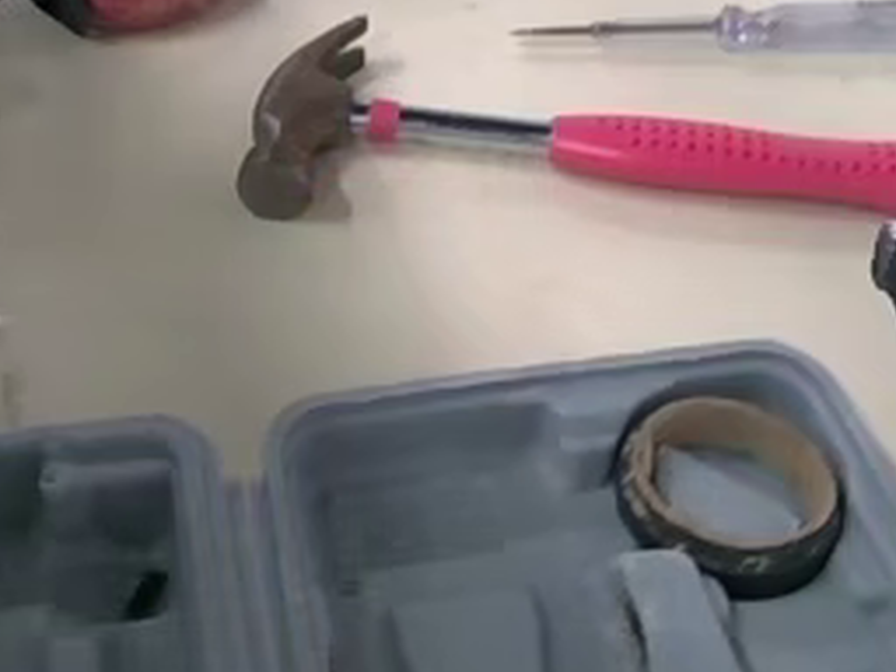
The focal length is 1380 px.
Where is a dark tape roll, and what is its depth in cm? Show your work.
Pixel: (719, 425)
Opposite edges: (629, 430), (830, 551)
Size in the image = √((830 - 629)² + (551 - 430)²) = 235 px
Physical size ≈ 4.3 cm
Distance = focal length × physical size / size in the image = 1380 × 4.3 / 235 = 25.3 cm
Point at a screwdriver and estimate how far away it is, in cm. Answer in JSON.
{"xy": [890, 22], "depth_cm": 39.5}
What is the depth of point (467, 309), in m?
0.325
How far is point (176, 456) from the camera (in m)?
0.268
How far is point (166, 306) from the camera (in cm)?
33.1
